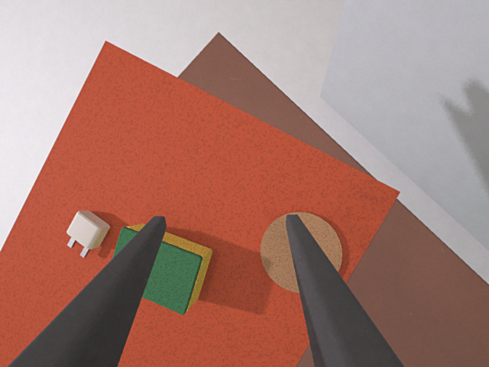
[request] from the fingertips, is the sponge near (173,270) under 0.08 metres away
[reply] No
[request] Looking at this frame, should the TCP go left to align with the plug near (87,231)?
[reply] Yes
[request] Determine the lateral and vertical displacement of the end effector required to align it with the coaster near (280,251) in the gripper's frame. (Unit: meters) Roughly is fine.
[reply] 0.05 metres right, 0.11 metres down
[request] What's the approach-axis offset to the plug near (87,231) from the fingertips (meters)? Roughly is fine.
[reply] 0.14 metres
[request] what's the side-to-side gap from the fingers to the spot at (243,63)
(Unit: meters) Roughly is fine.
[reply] 0.01 metres right
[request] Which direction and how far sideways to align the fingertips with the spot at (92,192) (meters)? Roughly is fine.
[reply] 0.19 metres left
